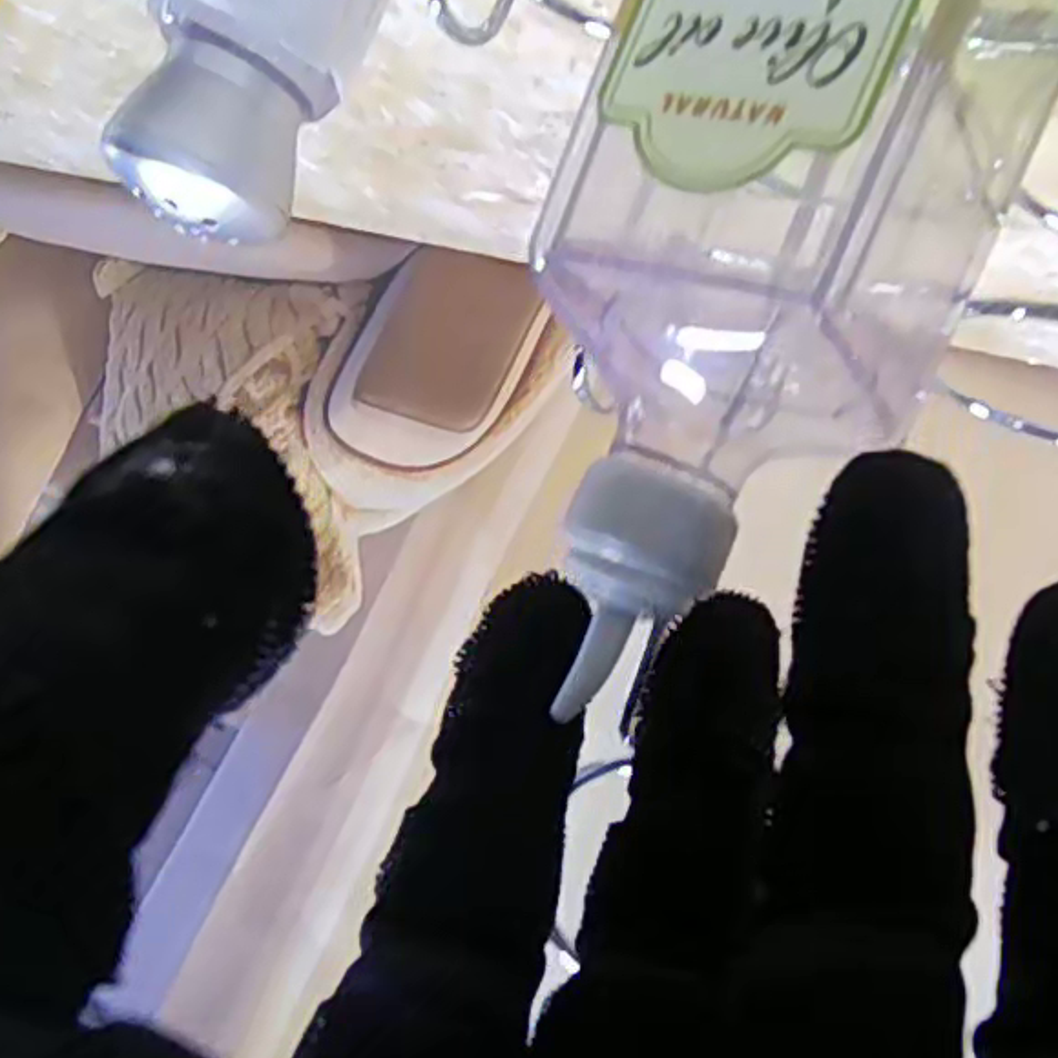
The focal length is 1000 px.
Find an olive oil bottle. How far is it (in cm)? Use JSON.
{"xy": [772, 212], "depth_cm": 10.6}
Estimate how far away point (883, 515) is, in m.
0.11
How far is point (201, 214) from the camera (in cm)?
20.3
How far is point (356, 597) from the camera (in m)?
0.47
